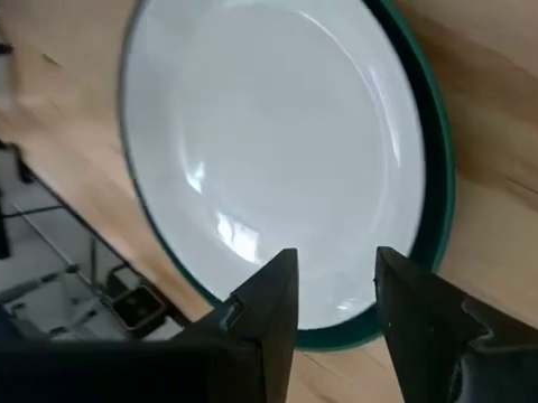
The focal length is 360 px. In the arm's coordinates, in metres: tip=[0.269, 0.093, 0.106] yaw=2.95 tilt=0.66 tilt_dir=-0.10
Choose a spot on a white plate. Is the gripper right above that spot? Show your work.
White plate: pixel (271, 123)
Where the gripper would land: (430, 187)
Error right in the image ~ -0.119 m
Error up in the image ~ 0.010 m
Image right, in the arm's axes = (cos(yaw), sin(yaw)) = (cos(2.95), sin(2.95)) = (-0.982, 0.190)
Image up, in the arm's axes = (-sin(yaw), cos(yaw)) = (-0.190, -0.982)
Move = error right * image right + error up * image up = -0.119 * (-0.982, 0.190) + 0.010 * (-0.190, -0.982) = (0.115, -0.032) m
Target = tip + move = (0.269, 0.093) + (0.115, -0.032) = (0.384, 0.061) m
Distance to move = sqrt(0.115**2 + (-0.032)**2) = 0.119 m
Lined up (within 0.02 m)? 0.119 >= 0.02, so no
